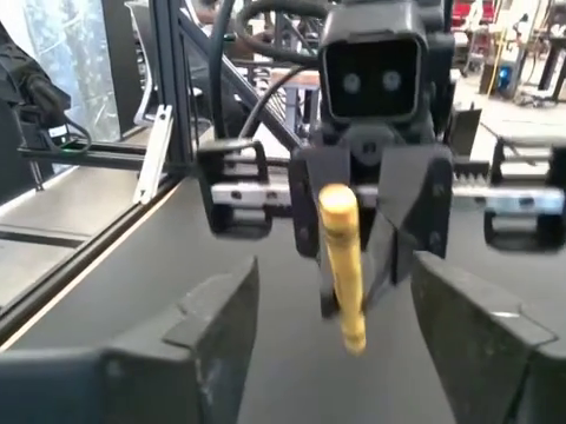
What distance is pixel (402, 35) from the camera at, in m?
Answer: 0.173
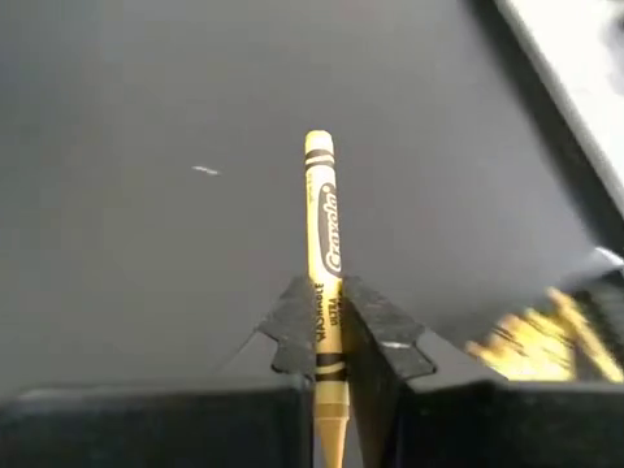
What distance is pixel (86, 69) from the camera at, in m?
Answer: 0.243
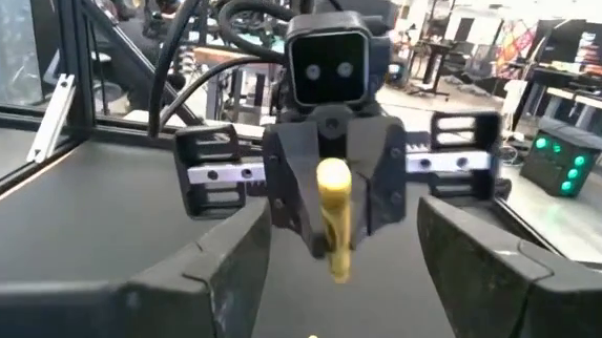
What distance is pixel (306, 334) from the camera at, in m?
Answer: 0.303
